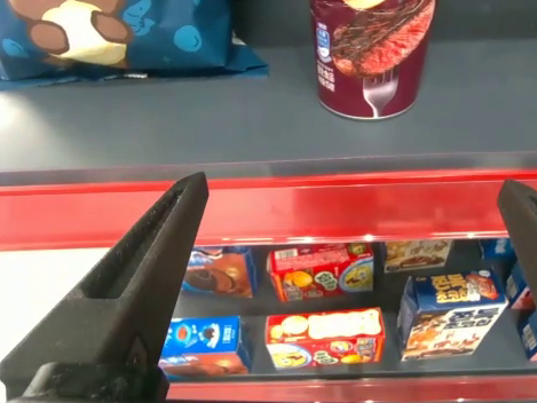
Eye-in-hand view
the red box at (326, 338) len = 0.14 m
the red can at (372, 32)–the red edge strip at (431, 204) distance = 0.09 m
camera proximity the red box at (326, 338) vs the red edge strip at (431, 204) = the red edge strip
